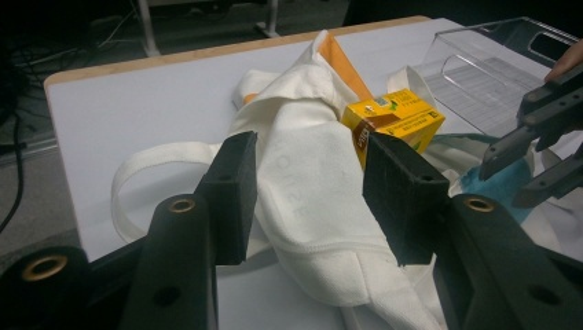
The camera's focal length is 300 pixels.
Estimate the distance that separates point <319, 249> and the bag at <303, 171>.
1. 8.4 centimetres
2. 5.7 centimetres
2
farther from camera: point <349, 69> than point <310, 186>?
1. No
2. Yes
2
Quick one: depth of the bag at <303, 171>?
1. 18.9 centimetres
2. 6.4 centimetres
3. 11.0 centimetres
1
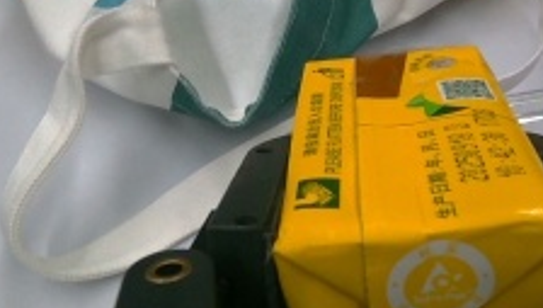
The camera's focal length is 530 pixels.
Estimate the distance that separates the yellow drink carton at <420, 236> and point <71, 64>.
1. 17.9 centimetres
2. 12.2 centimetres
1
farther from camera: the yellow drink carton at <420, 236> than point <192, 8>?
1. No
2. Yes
1
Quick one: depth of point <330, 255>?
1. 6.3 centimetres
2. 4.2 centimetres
1
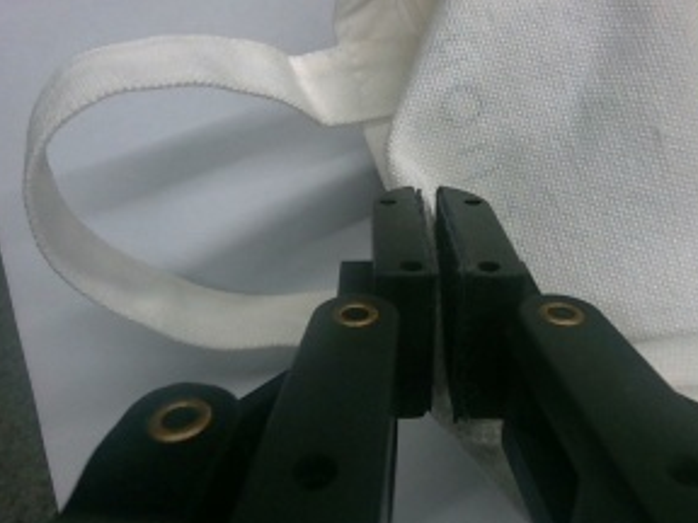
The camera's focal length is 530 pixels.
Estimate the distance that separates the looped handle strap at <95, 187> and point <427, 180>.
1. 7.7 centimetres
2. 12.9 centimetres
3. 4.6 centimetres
2
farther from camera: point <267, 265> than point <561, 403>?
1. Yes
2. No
1
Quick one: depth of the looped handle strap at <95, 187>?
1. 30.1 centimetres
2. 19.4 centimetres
2
